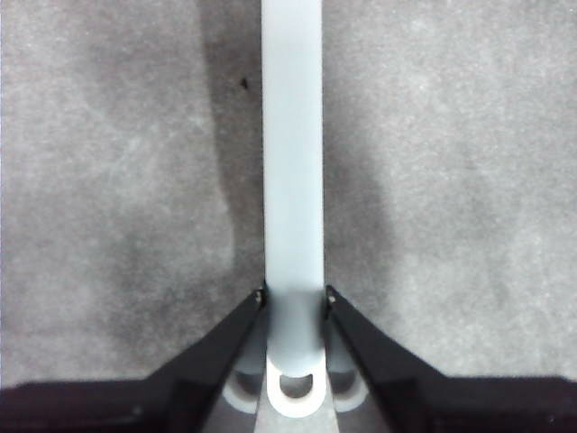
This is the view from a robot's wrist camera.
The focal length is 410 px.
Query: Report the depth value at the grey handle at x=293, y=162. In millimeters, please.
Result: 117
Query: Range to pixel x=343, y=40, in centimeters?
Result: 15
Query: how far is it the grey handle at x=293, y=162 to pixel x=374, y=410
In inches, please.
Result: 3
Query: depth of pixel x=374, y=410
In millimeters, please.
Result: 79
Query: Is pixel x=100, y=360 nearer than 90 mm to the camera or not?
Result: No
